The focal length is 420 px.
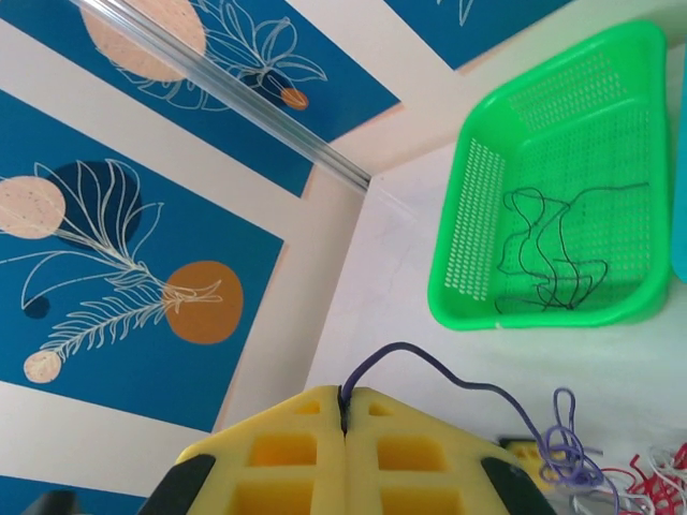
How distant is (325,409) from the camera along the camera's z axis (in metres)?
0.079

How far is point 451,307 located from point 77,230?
2.026ft

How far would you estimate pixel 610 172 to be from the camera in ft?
1.696

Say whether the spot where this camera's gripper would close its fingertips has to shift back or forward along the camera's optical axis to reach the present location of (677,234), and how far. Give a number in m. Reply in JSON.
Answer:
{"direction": "forward", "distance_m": 0.239}

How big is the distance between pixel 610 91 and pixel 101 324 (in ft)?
2.751

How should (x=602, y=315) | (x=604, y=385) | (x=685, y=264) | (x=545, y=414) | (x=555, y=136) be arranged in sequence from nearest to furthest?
(x=685, y=264), (x=602, y=315), (x=604, y=385), (x=545, y=414), (x=555, y=136)

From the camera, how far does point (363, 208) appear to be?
98.4cm

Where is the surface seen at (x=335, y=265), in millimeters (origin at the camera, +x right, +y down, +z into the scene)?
(-14, 19, 998)

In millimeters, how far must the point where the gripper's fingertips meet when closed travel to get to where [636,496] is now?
403

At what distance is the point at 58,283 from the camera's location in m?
0.680

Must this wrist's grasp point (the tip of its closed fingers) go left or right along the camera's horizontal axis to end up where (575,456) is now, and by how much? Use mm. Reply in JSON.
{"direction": "right", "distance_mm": 206}

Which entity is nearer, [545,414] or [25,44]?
[545,414]

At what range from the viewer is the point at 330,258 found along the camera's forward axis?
0.990m

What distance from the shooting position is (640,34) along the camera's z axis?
45.8cm

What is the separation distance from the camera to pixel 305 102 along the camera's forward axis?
34.04 inches

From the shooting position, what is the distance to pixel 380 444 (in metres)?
0.070

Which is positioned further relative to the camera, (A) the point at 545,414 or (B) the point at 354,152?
(B) the point at 354,152

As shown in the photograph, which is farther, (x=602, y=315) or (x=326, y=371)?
(x=326, y=371)

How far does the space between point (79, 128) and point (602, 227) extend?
2.677 ft

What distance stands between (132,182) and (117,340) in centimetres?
28.2

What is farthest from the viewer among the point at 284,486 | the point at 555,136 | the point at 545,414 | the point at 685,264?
the point at 555,136

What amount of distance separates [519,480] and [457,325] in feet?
1.447

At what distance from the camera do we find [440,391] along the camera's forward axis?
1.909 ft

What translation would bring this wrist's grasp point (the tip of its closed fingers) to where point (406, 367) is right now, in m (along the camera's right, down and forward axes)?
(0.099, 0.136, 0.558)

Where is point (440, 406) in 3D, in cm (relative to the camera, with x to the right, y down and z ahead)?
(13.5, 20.2, 57.1)

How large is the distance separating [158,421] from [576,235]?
72.5cm

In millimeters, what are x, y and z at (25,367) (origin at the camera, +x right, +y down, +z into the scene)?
(-488, 170, 644)
